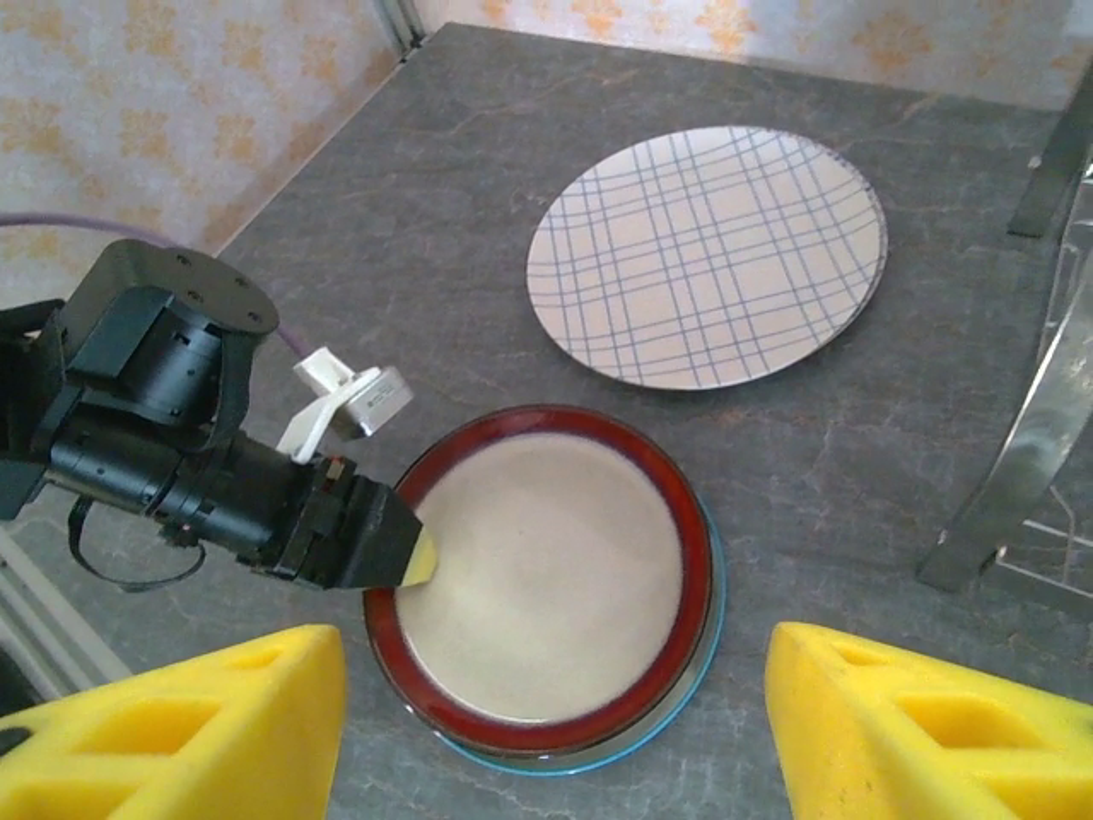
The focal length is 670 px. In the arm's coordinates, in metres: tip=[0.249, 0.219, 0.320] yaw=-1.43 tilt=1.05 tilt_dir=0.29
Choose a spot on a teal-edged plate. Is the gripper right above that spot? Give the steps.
Teal-edged plate: at (713, 638)
Spot straight below the gripper: (709, 785)
Gap right in the picture ≈ 0.012 m
Gap up in the picture ≈ 0.067 m
Picture right, in the arm's axes = (cos(yaw), sin(yaw)) = (cos(-1.43), sin(-1.43)) = (0.140, -0.990)
Picture up, in the arm's axes = (-sin(yaw), cos(yaw)) = (0.990, 0.140)
Move = gap right × picture right + gap up × picture up = 0.012 × (0.140, -0.990) + 0.067 × (0.990, 0.140) = (0.068, -0.002) m
Target = tip + move = (0.249, 0.219) + (0.068, -0.002) = (0.317, 0.217) m
Distance to move = √(0.068² + (-0.002)²) = 0.068 m
Lined up (within 0.02 m)? 0.068 ≥ 0.02, so no
